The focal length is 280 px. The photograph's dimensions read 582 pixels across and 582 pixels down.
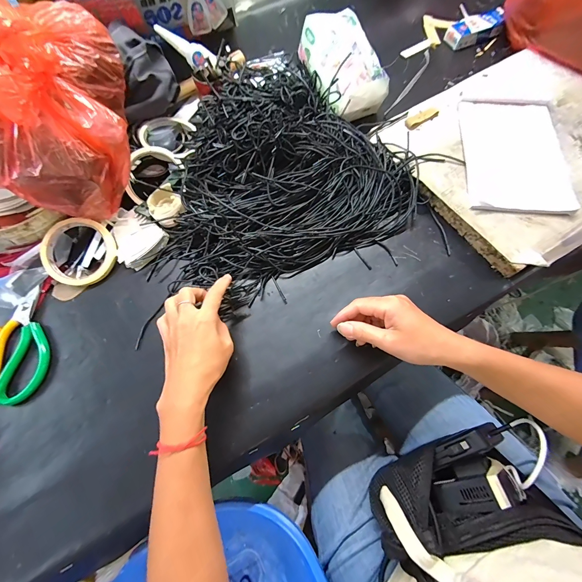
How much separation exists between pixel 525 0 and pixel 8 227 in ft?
2.90

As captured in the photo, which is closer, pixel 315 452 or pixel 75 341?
pixel 75 341

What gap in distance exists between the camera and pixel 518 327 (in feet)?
3.29

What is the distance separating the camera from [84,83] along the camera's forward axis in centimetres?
33.2

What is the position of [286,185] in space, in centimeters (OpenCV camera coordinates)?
(-0.7, -14.6, 38.6)

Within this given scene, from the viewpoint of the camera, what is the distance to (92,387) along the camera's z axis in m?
0.34

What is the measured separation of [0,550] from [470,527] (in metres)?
0.47

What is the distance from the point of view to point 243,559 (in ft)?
1.56

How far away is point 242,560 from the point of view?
47.4cm

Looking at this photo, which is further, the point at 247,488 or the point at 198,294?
the point at 247,488

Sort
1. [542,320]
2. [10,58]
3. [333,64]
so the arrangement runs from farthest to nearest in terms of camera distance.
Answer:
[542,320], [333,64], [10,58]

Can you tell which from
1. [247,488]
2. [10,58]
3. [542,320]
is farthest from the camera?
[542,320]

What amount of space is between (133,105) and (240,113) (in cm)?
17.9

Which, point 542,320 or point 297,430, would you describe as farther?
point 542,320

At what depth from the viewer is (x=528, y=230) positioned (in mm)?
361

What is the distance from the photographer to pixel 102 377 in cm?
34.8

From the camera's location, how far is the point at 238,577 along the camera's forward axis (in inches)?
18.28

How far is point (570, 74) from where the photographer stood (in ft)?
1.51

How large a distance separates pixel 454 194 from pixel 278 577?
2.152 ft

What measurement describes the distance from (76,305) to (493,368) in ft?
1.67

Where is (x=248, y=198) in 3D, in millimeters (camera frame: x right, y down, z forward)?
(-60, -129, 390)

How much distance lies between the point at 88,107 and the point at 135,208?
0.13 meters

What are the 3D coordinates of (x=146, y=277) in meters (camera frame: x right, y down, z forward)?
(-0.204, -0.019, 0.392)
